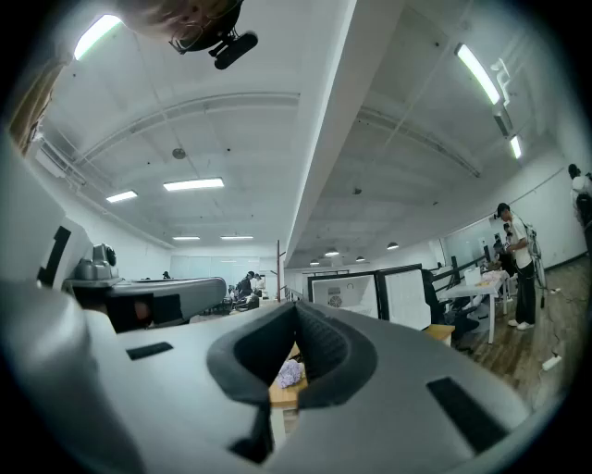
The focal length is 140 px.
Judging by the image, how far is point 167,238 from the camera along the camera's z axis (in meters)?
4.706

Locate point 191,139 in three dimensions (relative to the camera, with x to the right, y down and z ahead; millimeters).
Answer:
(-1800, -1662, 1801)

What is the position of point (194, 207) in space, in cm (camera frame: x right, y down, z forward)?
(-308.5, -83.8, 367.9)

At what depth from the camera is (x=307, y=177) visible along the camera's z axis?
123.3cm

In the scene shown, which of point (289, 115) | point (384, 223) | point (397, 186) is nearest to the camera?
point (289, 115)

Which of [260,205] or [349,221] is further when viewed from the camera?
[349,221]

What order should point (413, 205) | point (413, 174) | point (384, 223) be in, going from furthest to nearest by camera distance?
point (384, 223) → point (413, 205) → point (413, 174)

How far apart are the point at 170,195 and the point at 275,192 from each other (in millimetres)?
2955

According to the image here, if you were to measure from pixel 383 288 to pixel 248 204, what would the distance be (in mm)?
3905

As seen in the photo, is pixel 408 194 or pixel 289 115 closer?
pixel 289 115

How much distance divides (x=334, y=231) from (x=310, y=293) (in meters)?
4.963

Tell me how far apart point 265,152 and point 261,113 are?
0.752 meters

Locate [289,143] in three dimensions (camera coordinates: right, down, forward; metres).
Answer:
(-0.122, -1.613, 2.184)

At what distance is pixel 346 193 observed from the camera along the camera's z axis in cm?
352.5

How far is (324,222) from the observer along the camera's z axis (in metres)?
4.870

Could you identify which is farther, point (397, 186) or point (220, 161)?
point (397, 186)

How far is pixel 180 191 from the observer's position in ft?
9.647

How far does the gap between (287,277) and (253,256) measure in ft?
5.132

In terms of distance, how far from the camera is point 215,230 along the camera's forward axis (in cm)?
502.6

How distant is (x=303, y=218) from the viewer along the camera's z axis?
2055 mm

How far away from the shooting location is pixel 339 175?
295.3 centimetres

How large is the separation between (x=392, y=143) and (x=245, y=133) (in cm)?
266.9

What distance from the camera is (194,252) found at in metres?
4.994
